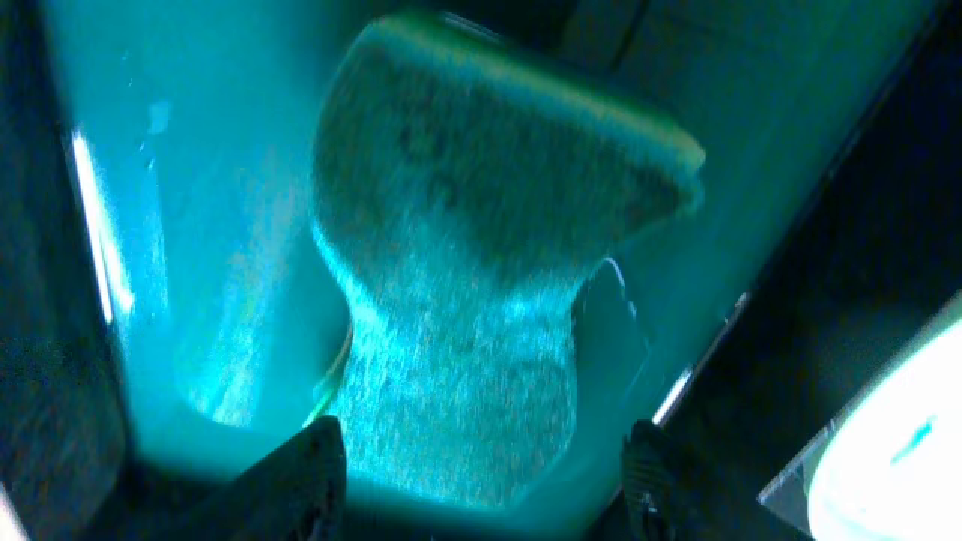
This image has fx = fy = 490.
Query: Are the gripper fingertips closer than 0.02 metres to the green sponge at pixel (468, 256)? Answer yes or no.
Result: No
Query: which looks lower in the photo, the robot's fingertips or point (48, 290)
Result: The robot's fingertips
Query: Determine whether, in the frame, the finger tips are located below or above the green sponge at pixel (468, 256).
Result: Below
